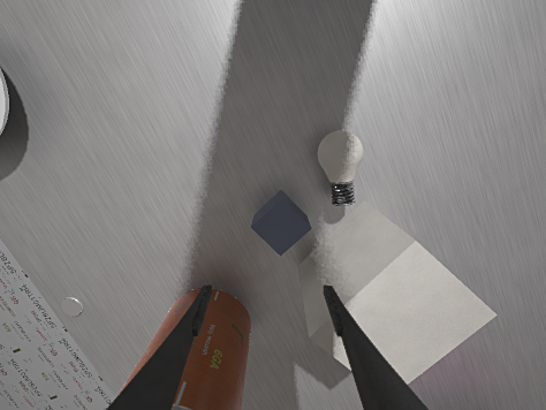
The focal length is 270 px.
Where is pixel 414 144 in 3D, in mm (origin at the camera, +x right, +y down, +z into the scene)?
(104, -45, 203)

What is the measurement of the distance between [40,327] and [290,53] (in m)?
1.703

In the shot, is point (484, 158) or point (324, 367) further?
point (324, 367)

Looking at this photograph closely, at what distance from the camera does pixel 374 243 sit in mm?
162

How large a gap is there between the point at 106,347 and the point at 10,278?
4.659ft

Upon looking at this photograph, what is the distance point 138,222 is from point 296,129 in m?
0.147

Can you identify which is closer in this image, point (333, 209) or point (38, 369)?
point (333, 209)

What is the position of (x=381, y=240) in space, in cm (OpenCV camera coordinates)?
(6.3, 2.0, 15.9)

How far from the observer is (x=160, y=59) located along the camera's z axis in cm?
18.9

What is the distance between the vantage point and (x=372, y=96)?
0.194 m

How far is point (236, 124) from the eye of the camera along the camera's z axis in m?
0.200

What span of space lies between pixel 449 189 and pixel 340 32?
0.462 feet

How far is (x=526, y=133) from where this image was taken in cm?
20.0

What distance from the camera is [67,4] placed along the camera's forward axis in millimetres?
180

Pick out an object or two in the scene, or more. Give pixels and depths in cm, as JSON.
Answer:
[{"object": "block", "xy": [280, 222], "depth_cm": 18.8}, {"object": "coin", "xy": [71, 306], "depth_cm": 24.0}, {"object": "bulb", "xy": [341, 164], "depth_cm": 17.8}, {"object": "can", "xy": [209, 359], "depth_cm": 16.4}]

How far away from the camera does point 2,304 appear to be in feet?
4.092

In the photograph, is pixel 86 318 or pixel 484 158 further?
pixel 86 318

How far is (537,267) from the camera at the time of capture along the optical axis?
22.7 cm
